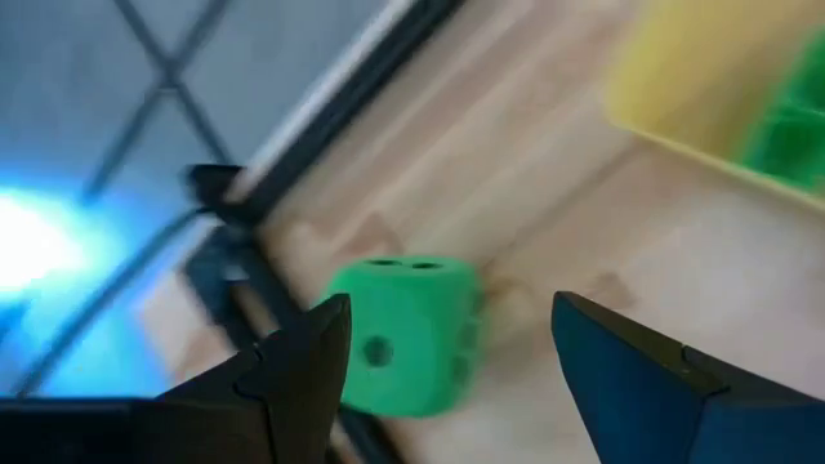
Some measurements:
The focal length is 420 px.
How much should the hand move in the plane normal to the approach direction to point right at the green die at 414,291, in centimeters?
Move 1.1 centimeters left and 4.7 centimeters down.
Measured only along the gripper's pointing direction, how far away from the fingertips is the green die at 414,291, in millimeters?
I'd say 99 millimeters.
